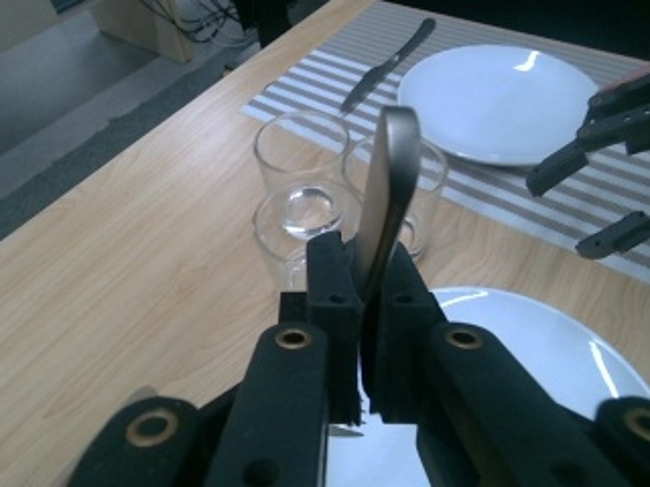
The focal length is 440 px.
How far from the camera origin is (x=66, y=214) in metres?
0.413

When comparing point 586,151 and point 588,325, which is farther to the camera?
point 588,325

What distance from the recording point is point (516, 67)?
19.76 inches

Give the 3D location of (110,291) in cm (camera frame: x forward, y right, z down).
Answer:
(35.6, -17.8, 4.0)

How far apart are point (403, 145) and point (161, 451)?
5.1 cm

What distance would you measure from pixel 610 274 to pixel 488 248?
0.292 feet

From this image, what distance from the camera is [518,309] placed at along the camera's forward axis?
0.305m

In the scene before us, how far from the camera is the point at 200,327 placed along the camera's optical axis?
33.2 centimetres

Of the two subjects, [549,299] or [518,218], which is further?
[518,218]

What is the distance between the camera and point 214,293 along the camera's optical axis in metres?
0.350

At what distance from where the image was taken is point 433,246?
0.368 metres

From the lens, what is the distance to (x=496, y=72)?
19.79 inches

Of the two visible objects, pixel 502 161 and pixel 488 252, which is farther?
pixel 502 161

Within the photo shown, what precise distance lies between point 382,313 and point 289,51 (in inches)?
21.99

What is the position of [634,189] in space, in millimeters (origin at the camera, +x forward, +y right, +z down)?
(395, 270, -47)

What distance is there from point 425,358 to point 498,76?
50.5 cm

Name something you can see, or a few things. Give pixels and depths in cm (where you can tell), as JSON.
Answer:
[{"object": "striped placemat", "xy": [525, 197]}, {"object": "table knife", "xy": [386, 65], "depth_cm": 53.0}]

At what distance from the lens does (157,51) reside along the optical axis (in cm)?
173.7
